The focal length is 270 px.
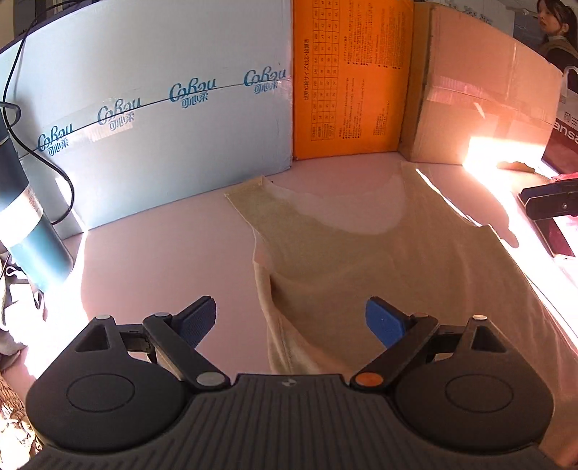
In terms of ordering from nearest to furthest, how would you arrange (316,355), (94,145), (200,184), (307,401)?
(307,401)
(316,355)
(94,145)
(200,184)

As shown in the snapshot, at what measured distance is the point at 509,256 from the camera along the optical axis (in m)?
0.249

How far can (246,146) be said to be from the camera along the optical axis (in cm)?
35.0

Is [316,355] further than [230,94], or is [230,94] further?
[230,94]

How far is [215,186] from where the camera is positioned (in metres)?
0.372

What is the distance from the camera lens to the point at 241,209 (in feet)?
1.149

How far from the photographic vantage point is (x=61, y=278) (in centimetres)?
23.8

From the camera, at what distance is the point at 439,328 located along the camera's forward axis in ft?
0.276

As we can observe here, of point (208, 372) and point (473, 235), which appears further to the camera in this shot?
point (473, 235)

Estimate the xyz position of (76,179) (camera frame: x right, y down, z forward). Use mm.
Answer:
(-273, -72, 261)

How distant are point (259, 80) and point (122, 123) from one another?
0.572 ft

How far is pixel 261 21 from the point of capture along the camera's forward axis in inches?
9.43

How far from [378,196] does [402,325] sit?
0.958 ft

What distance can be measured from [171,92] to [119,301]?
241 mm

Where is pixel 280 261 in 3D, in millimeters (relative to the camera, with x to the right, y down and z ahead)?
(-9, 28, 285)

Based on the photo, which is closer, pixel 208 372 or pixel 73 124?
pixel 208 372

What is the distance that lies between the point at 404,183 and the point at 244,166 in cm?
24.3

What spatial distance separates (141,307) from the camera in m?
0.241

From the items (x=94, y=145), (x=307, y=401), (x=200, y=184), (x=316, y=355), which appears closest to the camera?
(x=307, y=401)

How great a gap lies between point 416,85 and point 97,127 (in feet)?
1.495

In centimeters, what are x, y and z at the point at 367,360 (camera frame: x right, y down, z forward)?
(6.3, 10.1, 19.5)

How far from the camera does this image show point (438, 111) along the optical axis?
35.9cm

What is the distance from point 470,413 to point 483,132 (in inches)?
20.68
